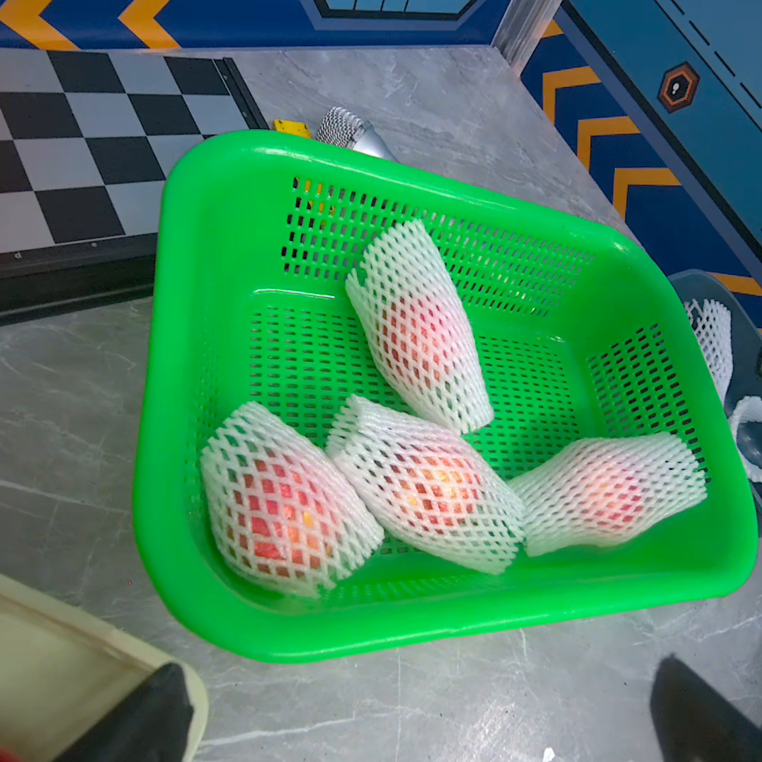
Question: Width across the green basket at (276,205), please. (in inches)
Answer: That'd be about 10.3 in.

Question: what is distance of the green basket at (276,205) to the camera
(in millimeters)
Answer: The camera is 297 mm from the green basket at (276,205).

